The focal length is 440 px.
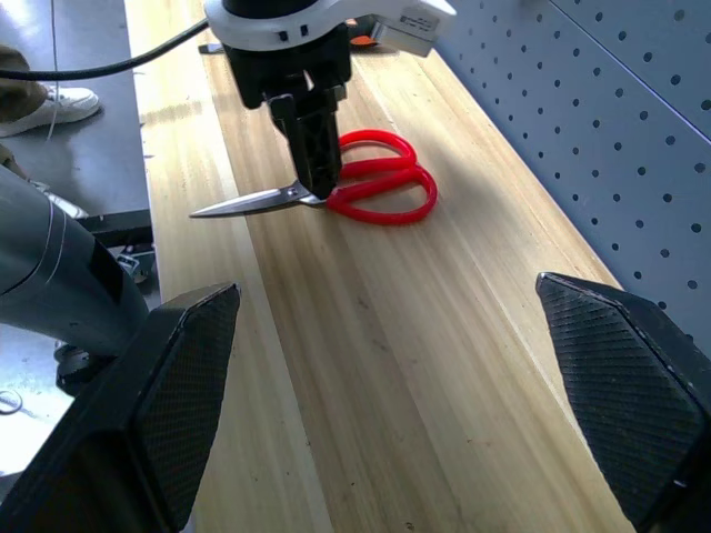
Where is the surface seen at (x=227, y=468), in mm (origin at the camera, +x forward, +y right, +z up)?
(192, -54, -90)

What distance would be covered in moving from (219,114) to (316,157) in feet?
0.406

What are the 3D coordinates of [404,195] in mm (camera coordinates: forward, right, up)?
(318, 40, 50)

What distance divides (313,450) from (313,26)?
186 mm

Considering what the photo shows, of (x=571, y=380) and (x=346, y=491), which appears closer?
(x=571, y=380)

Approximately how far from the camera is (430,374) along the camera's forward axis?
0.773 ft

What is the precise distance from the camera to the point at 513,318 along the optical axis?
0.884 ft

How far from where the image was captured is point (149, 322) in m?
0.074

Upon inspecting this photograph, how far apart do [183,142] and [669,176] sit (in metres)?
0.320

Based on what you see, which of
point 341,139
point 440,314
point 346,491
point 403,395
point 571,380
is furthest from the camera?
point 341,139

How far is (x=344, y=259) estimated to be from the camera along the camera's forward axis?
0.273 m

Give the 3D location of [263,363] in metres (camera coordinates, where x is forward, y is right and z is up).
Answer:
(0.223, -0.043, -0.051)

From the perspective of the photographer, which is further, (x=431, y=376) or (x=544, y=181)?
(x=544, y=181)

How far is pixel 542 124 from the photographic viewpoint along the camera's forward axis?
351 mm

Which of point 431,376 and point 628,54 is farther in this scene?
point 628,54

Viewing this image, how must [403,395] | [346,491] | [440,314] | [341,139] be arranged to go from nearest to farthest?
[346,491] → [403,395] → [440,314] → [341,139]

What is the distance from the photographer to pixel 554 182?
0.351m

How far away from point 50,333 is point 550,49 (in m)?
0.474

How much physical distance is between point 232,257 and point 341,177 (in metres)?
0.105

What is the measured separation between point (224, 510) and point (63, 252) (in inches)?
9.79

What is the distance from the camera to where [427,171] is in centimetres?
32.6

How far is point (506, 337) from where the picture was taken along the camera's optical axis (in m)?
0.260

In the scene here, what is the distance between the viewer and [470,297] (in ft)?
0.896
